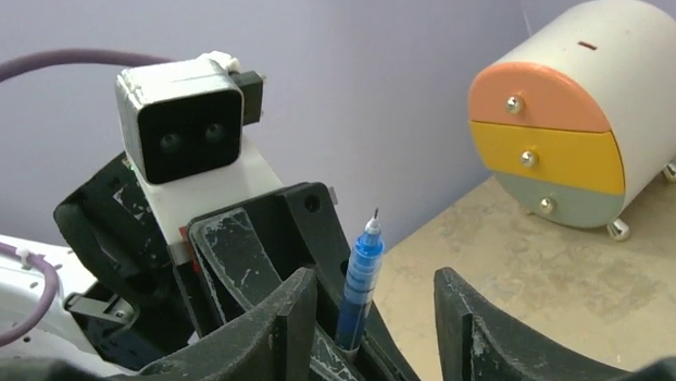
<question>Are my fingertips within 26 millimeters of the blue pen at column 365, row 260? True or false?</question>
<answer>True</answer>
